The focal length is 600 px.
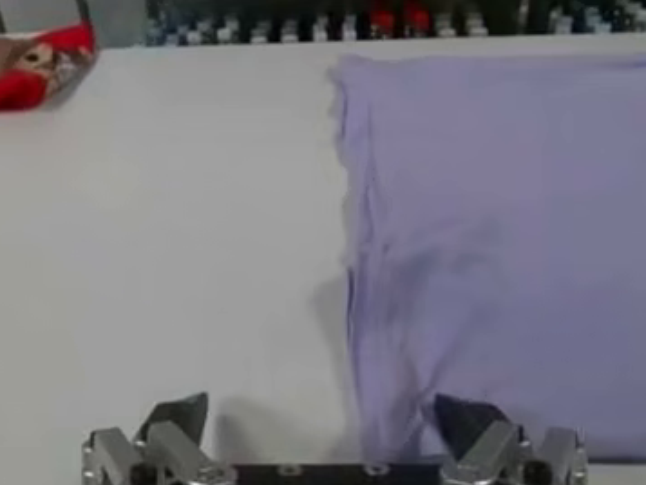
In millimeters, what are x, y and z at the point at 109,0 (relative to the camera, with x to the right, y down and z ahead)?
(-499, -562, 1380)

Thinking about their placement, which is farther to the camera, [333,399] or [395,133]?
[395,133]

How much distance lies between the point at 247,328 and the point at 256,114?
245 mm

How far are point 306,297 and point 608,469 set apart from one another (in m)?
0.152

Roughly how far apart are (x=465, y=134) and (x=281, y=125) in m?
0.139

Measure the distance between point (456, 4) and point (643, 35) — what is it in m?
1.029

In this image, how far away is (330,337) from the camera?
28.3cm

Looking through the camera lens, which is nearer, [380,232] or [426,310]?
[426,310]

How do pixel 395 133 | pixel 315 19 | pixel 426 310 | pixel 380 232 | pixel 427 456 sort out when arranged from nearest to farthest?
pixel 427 456
pixel 426 310
pixel 380 232
pixel 395 133
pixel 315 19

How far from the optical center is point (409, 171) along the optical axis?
1.323 ft

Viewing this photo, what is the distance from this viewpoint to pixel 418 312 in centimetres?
28.9

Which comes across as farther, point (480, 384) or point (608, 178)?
point (608, 178)

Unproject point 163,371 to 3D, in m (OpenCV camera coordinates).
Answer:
(-0.073, 0.059, 0.268)

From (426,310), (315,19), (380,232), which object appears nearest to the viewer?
(426,310)

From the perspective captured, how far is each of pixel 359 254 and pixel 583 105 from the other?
0.254 metres

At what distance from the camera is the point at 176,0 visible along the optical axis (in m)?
1.634

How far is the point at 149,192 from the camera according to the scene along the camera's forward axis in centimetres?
39.2

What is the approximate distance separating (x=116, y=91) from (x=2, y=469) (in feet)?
1.279

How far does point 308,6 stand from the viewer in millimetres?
1588

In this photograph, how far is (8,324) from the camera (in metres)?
0.294

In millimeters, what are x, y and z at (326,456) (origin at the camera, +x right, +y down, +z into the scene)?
(1, 84, 231)

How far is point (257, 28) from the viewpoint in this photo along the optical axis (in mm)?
1500

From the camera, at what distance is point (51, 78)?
0.514 meters
